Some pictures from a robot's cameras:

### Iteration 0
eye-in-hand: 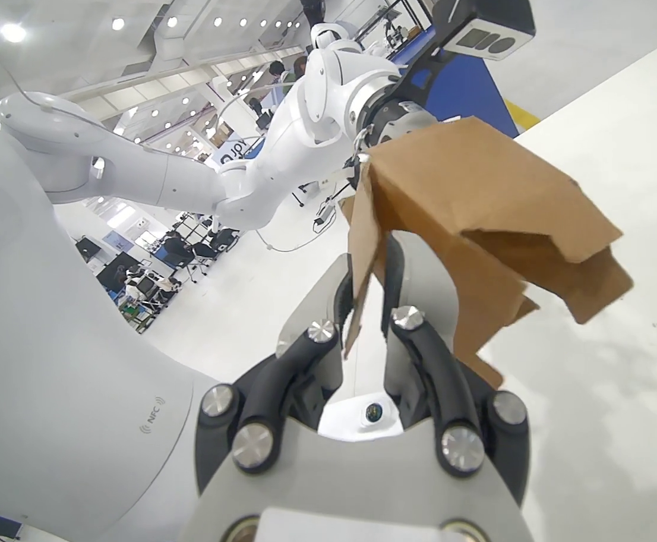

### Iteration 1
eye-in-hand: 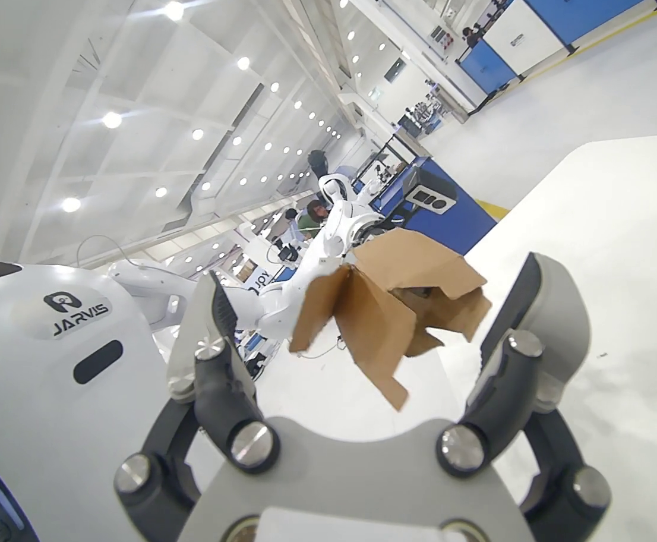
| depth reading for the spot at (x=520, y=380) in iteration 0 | 0.3 meters. |
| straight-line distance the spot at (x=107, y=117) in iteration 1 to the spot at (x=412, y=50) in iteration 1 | 4.5 meters. |
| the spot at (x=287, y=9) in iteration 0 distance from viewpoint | 5.5 meters. |
